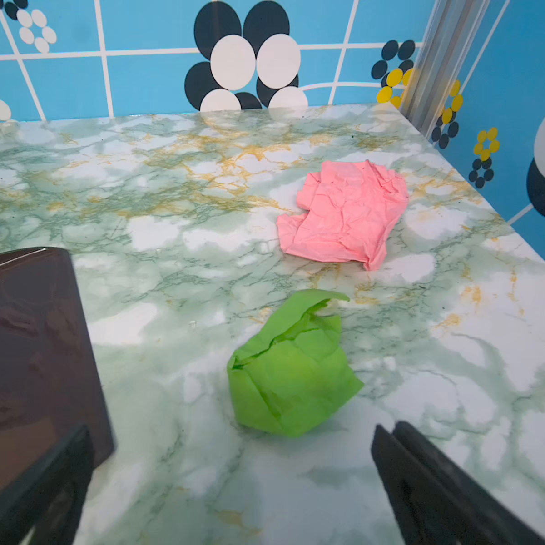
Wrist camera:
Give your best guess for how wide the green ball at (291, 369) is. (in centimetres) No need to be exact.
6cm
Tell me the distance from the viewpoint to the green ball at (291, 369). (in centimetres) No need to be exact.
16cm
